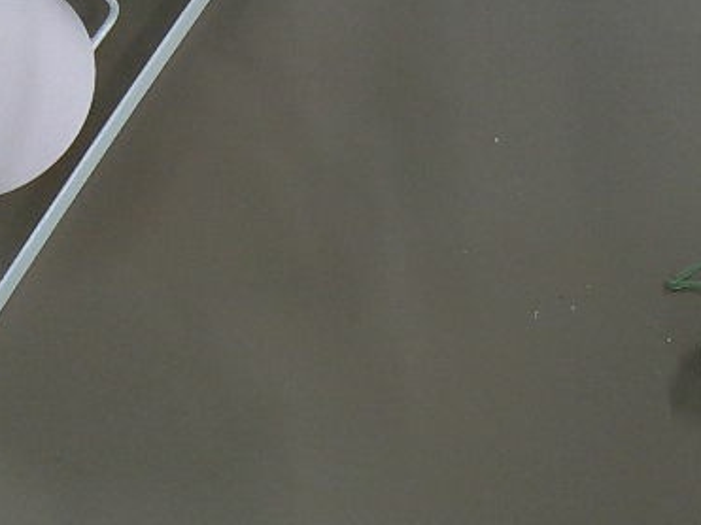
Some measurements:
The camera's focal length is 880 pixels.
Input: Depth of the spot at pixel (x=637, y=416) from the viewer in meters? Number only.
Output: 0.354
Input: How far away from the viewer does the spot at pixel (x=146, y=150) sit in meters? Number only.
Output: 0.359
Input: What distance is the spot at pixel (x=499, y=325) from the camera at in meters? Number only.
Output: 0.356
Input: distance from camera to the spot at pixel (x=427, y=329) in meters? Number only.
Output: 0.355
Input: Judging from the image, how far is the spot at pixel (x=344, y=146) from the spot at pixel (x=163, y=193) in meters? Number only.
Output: 0.076
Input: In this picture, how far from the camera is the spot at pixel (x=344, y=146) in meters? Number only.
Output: 0.361
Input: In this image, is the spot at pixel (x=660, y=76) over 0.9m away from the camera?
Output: No
